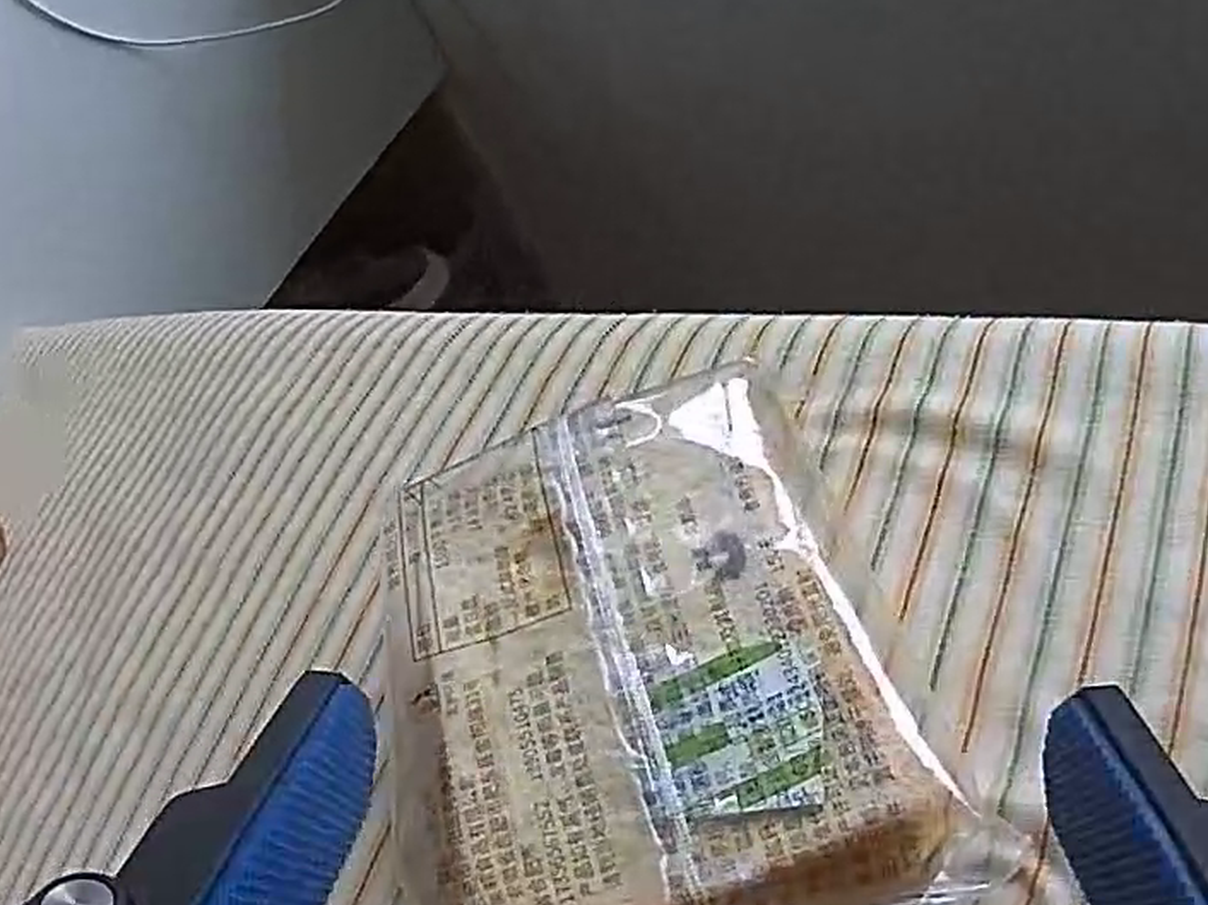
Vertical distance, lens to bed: 0.179 m
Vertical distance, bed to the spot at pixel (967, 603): 0.000 m
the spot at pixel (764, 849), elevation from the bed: 0.031 m
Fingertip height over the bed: 0.066 m
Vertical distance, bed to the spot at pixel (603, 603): 0.037 m
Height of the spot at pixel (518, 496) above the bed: 0.041 m
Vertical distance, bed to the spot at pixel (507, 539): 0.041 m
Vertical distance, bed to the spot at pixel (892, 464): 0.000 m
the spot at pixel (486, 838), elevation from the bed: 0.038 m
